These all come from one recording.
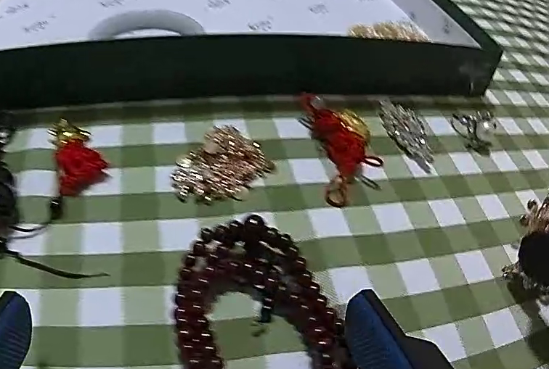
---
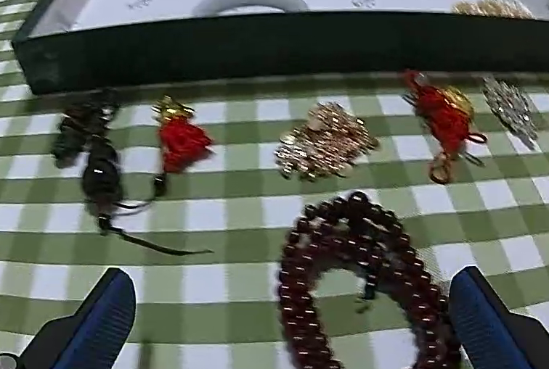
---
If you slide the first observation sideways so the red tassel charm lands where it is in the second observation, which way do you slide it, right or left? right
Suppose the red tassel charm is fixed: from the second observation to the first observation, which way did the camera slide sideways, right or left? right
